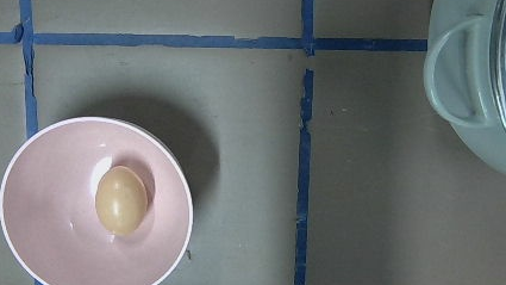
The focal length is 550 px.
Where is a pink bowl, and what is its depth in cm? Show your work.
Pixel: (57, 240)
Edges: (0, 209), (192, 209)
Size in the image = 192 - 0 = 192 px
Actual size ≈ 14.8 cm
Distance = focal length * actual size / size in the image = 550 * 14.8 / 192 = 42.4 cm
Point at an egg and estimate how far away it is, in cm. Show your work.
Pixel: (122, 193)
Edges: (121, 166), (121, 234)
Size in the image = 234 - 166 = 68 px
Actual size ≈ 5.6 cm
Distance = focal length * actual size / size in the image = 550 * 5.6 / 68 = 45.3 cm
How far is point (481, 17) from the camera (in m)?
0.34
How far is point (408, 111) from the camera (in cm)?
47.9
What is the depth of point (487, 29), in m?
0.34
